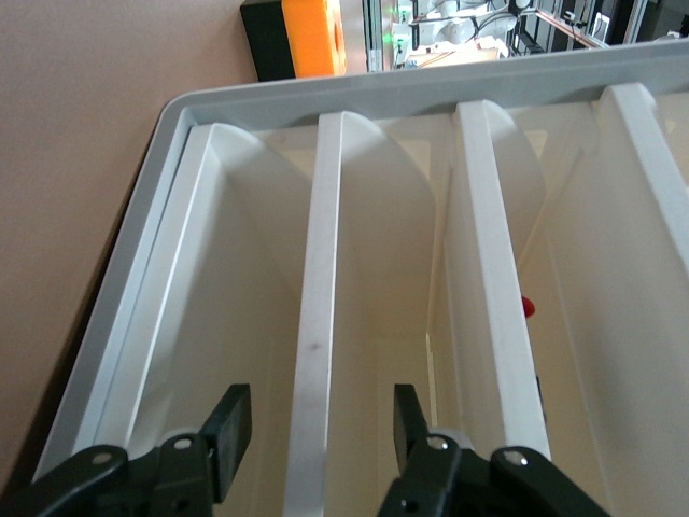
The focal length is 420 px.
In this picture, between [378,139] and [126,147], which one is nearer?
[126,147]

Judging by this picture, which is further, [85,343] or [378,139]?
[378,139]

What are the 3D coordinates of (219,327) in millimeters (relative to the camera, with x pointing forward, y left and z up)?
(216, 67, -34)

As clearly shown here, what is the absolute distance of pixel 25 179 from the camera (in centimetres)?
13.6

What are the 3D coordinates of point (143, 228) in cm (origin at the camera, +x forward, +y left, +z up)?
(17.5, 8.6, 1.4)

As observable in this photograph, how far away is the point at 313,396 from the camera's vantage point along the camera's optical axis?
0.451 ft

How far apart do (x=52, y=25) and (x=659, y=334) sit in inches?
9.81

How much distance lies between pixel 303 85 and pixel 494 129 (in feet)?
0.321

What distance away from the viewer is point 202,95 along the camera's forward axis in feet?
0.700

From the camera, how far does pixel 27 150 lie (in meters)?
0.137

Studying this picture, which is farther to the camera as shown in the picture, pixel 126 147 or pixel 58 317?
pixel 126 147

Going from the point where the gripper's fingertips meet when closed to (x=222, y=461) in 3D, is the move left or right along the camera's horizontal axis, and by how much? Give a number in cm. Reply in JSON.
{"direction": "left", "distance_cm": 2.7}

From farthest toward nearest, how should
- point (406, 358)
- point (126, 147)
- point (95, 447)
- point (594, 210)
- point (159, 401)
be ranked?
1. point (406, 358)
2. point (594, 210)
3. point (126, 147)
4. point (159, 401)
5. point (95, 447)

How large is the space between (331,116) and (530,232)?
163 mm

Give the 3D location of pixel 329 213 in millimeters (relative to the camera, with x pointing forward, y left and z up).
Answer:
(175, 7, 21)

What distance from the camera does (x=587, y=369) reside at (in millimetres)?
219

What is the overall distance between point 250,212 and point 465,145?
0.459ft

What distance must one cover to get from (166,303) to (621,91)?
0.218 metres

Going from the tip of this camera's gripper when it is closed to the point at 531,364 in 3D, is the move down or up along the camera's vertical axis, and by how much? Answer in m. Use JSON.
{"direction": "up", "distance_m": 0.030}

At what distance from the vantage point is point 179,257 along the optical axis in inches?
7.00

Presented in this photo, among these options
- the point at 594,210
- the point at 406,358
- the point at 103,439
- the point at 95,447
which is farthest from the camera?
the point at 406,358

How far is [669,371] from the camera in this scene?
152 mm

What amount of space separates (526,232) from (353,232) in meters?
0.119

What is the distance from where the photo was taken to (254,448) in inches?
10.86

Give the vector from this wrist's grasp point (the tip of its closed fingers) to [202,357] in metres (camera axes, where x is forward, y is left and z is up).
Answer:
(0.034, 0.059, 0.018)

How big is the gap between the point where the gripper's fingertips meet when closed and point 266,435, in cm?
14.5

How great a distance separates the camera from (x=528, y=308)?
0.221 metres
